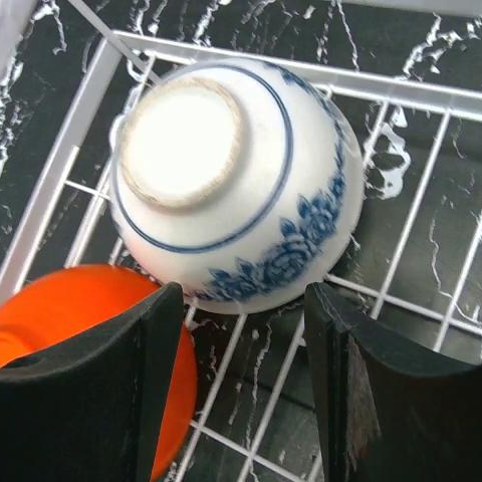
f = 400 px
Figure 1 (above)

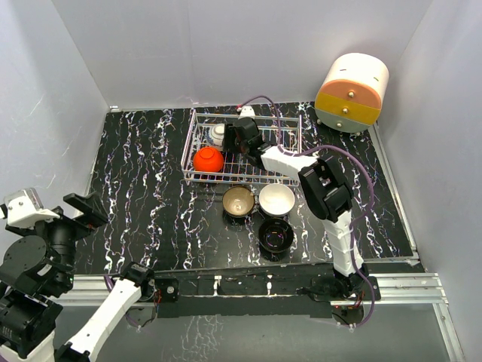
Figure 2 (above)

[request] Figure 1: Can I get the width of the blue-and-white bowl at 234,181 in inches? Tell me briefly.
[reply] 3.9 inches wide.
